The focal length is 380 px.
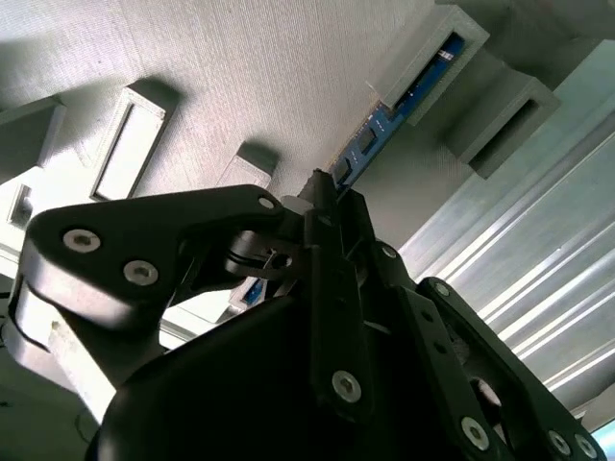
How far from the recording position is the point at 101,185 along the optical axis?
0.163 m

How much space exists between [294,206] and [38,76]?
117mm

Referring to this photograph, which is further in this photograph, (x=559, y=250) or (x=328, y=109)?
(x=559, y=250)

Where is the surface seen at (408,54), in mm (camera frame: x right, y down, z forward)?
(35, -59, 128)

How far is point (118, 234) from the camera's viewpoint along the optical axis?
0.080m

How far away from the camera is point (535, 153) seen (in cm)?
16.5

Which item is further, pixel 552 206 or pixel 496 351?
pixel 552 206

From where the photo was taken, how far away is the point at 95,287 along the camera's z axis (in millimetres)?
68

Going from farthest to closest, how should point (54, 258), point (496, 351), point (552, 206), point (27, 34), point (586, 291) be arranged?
point (586, 291)
point (552, 206)
point (27, 34)
point (496, 351)
point (54, 258)

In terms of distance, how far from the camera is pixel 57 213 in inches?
3.06

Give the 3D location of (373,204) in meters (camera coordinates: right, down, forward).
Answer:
(0.031, -0.011, 0.175)

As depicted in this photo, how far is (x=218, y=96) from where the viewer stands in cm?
15.1

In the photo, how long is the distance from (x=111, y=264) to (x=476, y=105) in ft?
0.448

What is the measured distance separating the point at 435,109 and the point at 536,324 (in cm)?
14.7

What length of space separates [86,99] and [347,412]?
15.5 centimetres

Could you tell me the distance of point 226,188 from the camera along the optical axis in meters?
0.114

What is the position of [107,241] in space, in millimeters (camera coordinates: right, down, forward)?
(-41, 3, 77)

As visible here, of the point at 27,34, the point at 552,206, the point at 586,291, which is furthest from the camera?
the point at 586,291

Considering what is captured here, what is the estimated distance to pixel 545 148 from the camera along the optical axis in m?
0.164

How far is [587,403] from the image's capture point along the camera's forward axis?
24.5 centimetres

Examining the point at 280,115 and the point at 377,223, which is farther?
the point at 377,223

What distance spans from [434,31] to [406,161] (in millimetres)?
57

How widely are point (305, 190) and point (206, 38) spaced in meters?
0.068
